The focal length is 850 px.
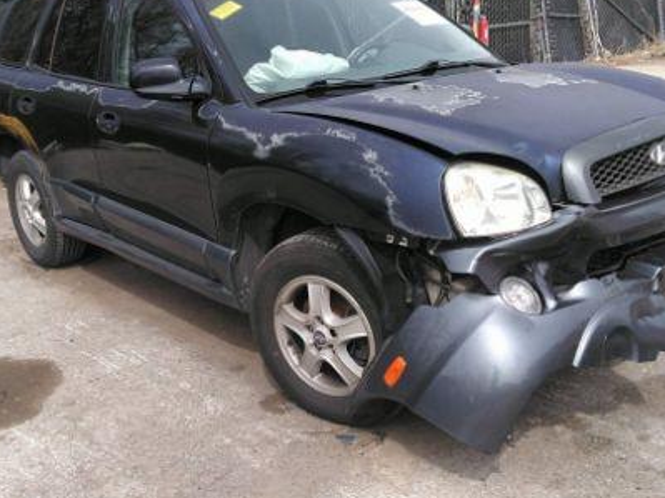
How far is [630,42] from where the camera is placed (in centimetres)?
1601

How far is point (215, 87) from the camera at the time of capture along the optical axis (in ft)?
11.8

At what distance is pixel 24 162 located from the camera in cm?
522

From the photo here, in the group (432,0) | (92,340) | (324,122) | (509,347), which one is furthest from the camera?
(432,0)

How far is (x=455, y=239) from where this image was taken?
2708 mm

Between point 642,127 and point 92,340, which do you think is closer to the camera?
point 642,127

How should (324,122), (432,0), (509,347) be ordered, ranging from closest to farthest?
1. (509,347)
2. (324,122)
3. (432,0)

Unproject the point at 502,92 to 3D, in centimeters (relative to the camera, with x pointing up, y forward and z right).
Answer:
(63, 340, 68)

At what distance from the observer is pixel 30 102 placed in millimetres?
4934

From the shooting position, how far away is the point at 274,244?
3.51 m

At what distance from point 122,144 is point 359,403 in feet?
6.19

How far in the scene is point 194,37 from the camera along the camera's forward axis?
12.2ft

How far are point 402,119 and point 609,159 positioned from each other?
73 cm

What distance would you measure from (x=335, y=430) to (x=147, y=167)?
1.58m

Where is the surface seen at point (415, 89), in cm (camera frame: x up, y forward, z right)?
(66, 350, 34)

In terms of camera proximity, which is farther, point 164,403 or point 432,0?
point 432,0

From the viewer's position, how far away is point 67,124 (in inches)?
182

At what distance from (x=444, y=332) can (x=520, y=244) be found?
1.22 ft

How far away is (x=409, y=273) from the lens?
290 centimetres

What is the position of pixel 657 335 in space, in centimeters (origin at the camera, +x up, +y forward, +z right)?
(-29, 290, 110)

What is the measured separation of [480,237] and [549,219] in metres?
0.25

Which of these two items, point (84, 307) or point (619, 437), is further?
point (84, 307)

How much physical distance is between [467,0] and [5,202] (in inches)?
299
